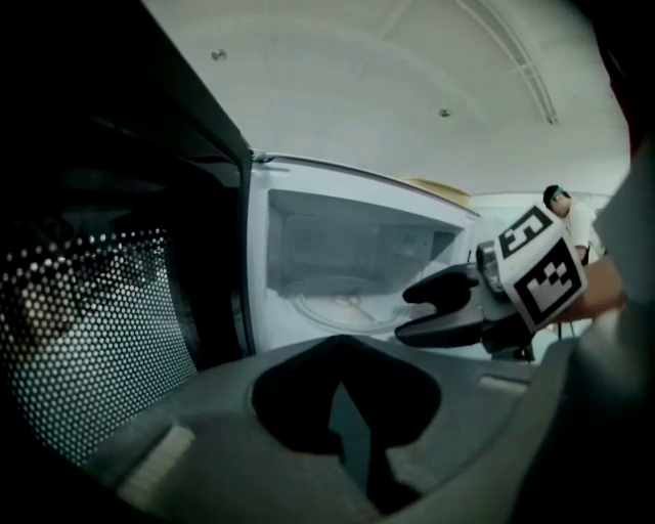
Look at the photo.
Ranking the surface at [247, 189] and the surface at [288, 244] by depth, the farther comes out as the surface at [288, 244].
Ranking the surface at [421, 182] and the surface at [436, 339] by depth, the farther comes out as the surface at [421, 182].
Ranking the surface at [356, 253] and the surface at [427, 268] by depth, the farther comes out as the surface at [356, 253].
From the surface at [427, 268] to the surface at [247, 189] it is 33.9 centimetres.
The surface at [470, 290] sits 13.9 centimetres from the camera.
